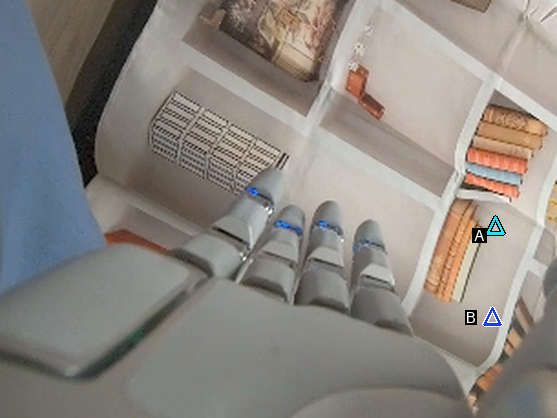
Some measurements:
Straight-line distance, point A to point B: 12 cm.
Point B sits 51 cm from the camera.
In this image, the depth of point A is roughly 51 cm.
